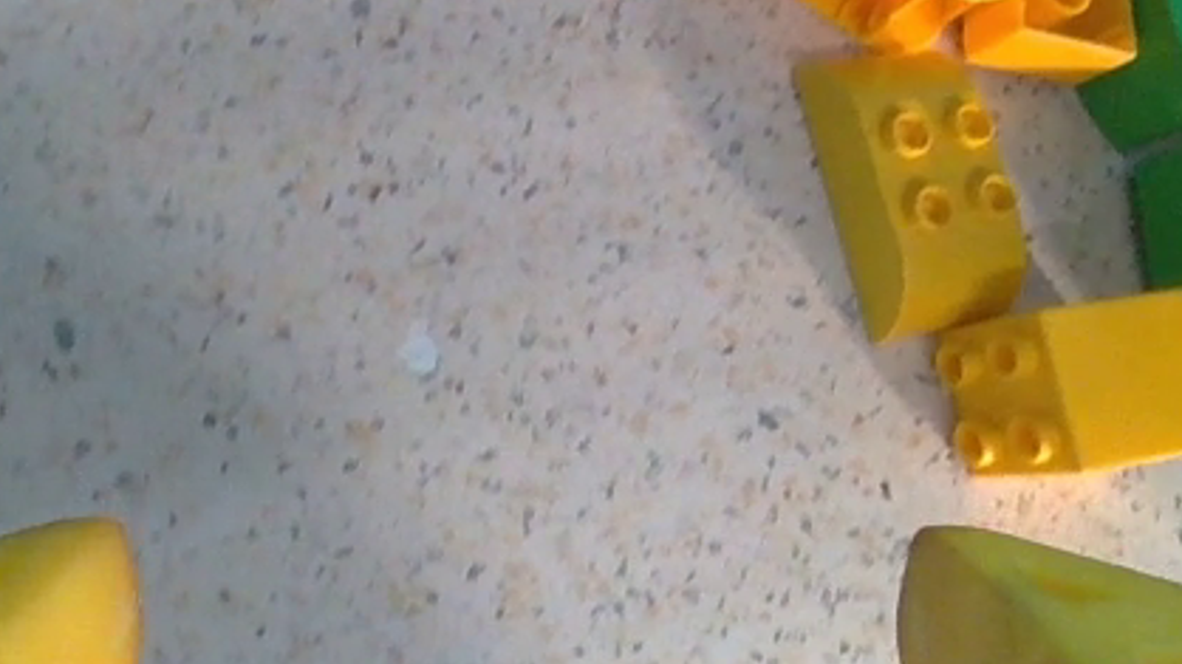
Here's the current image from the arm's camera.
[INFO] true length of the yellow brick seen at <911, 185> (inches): 2.3
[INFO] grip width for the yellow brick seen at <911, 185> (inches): 1.4
